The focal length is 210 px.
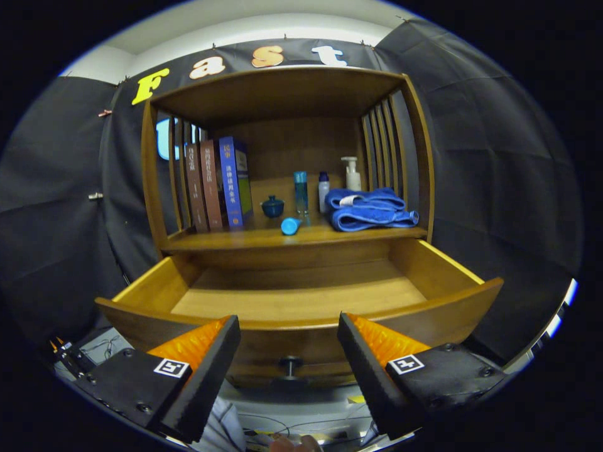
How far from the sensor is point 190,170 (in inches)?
17.96

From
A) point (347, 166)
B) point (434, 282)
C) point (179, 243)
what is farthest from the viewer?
point (347, 166)

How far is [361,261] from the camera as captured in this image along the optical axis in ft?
1.554

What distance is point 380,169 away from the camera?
0.542m

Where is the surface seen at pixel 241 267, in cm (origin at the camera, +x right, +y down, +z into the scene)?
(-14.1, 11.3, 46.2)

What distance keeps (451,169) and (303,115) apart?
2.325ft

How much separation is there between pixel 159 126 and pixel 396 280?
137.2cm

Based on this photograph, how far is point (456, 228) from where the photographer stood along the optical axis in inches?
29.63

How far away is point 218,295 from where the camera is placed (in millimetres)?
353

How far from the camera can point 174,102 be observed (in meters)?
0.311

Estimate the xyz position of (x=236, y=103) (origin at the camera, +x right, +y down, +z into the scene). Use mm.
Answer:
(-159, -365, 419)

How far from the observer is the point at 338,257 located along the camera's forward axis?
467 mm

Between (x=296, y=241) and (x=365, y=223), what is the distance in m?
0.137

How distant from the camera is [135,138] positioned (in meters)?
0.827

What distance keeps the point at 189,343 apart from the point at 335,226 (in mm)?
342

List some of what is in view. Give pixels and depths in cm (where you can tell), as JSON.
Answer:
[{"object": "wooden drawer", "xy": [447, 275], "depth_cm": 24.2}, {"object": "countertop", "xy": [233, 238], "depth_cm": 39.0}, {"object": "folded blue towel", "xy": [369, 210], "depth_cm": 37.6}, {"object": "pump bottle", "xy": [350, 172], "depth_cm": 59.3}, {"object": "small white bottle", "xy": [323, 188]}, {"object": "small dark blue lidded pot", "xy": [272, 206], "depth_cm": 56.9}]

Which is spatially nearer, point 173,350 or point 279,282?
point 173,350

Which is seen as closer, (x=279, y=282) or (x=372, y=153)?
(x=279, y=282)
